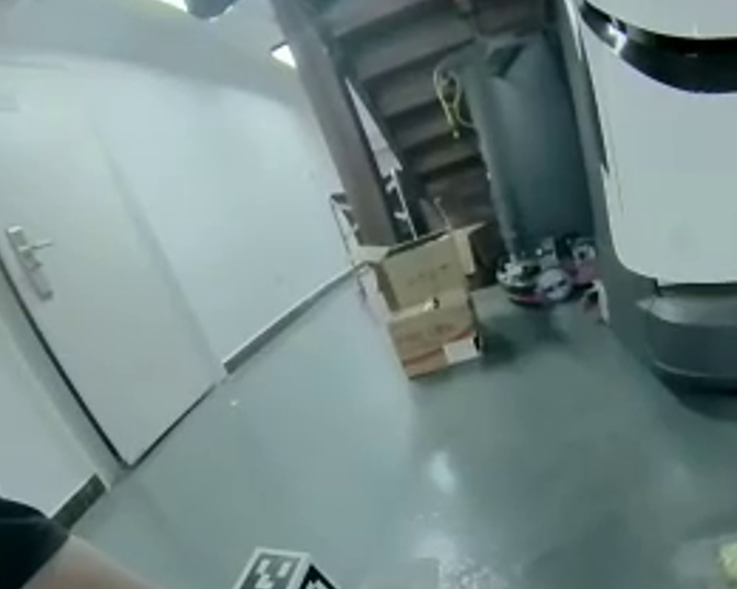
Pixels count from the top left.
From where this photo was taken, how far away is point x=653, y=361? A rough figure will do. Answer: From the lens, point x=653, y=361 is about 795mm away.
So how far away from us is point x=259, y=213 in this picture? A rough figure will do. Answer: The estimated depth of point x=259, y=213 from the camera is 3485mm.
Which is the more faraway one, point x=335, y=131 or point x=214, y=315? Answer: Ranking point x=335, y=131 and point x=214, y=315 by depth, the farther comes out as point x=214, y=315.
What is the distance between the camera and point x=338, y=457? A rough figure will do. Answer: The camera sees point x=338, y=457 at a depth of 1074mm.
